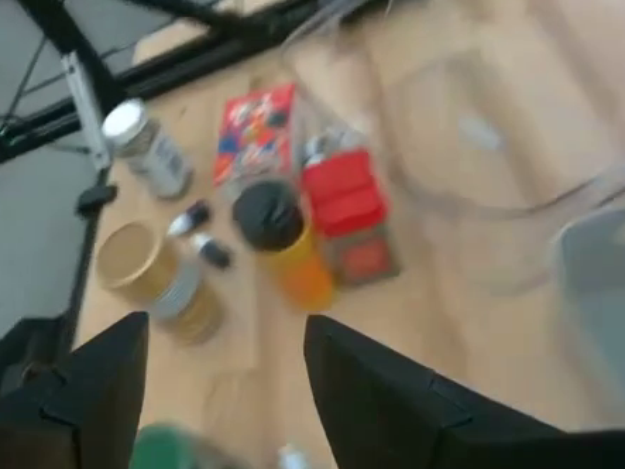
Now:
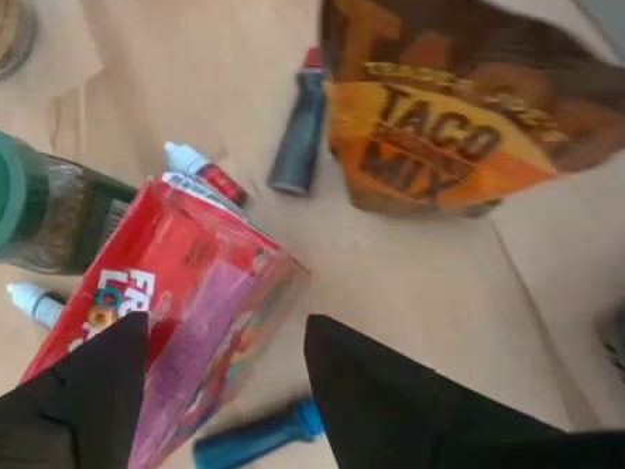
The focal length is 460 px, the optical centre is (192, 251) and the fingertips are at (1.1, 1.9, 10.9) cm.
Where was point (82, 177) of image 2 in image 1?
out of view
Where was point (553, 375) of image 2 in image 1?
out of view
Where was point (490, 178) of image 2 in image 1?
out of view
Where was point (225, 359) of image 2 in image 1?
out of view
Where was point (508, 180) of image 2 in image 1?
out of view
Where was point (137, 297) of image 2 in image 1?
out of view
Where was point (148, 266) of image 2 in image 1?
out of view
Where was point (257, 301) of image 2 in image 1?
out of view
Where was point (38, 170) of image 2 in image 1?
[196, 464]
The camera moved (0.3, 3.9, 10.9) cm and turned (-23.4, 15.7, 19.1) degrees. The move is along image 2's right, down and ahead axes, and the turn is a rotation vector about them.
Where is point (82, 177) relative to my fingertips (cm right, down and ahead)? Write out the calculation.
Match in image 1: out of view, so can't triangulate
Estimated depth ~ 16.6 cm
Right of the camera = (x - centre x) * depth / focal length = (82 - 192) * 16.6 / 460 = -4.0 cm
Down from the camera = (y - centre y) * depth / focal length = (177 - 251) * 16.6 / 460 = -2.7 cm
Offset = (right, down, depth) - fingertips = (-4.0, -2.7, 16.6) - (1.1, 1.9, 10.9) = (-5.1, -4.6, 5.7) cm
Would closing now pinch that exact spot? no
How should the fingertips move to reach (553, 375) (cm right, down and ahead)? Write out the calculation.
Match in image 1: out of view, so can't triangulate
Estimated depth ~ 18.0 cm
Right of the camera ~ 14.3 cm
Down from the camera ~ 4.9 cm
Offset = (right, down, depth) - fingertips = (14.3, 4.9, 18.0) - (1.1, 1.9, 10.9) = (13.2, 3.0, 7.1) cm
Would closing now pinch that exact spot? no
